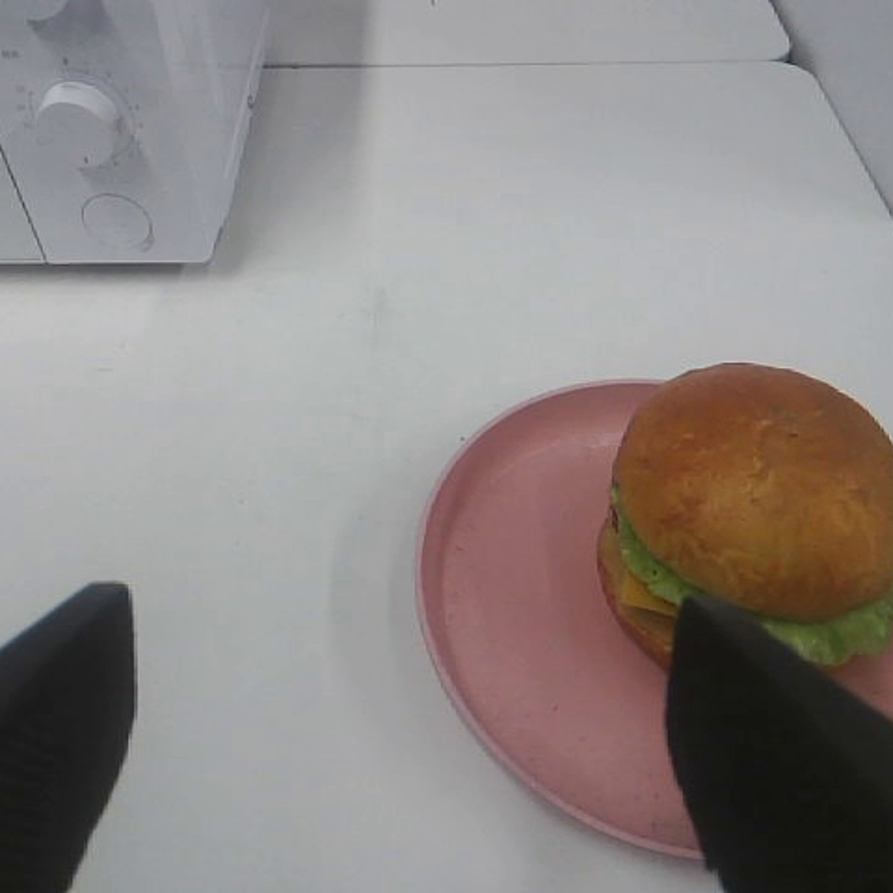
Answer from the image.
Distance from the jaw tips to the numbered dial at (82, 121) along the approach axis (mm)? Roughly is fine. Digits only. 351
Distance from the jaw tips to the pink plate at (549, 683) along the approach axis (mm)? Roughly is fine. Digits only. 199
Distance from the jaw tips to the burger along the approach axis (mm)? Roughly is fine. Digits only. 177
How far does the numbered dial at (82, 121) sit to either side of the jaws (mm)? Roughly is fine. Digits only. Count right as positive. -144
